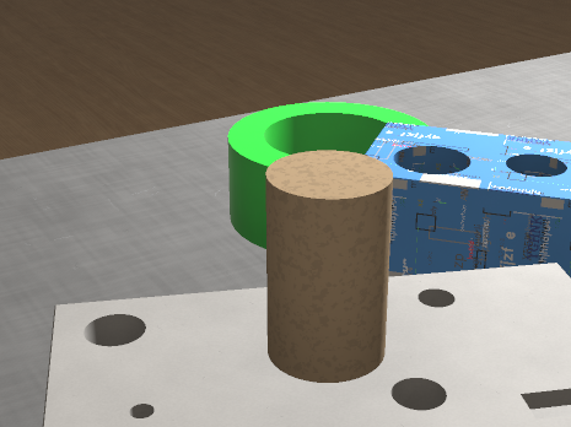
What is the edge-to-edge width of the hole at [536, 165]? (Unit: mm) 26 millimeters
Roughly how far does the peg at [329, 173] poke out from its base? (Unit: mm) 61 millimeters
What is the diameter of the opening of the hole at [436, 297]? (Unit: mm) 13 millimeters
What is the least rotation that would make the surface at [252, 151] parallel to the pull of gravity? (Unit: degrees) 89°
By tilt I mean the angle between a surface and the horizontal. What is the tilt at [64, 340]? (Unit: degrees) 0°
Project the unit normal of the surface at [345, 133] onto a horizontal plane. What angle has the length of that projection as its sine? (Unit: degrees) 90°
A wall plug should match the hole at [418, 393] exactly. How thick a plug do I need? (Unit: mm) 17 millimeters
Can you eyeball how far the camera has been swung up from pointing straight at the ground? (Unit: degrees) 65°
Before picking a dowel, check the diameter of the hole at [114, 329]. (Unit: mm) 20 millimeters
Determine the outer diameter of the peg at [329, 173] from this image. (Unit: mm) 38 millimeters
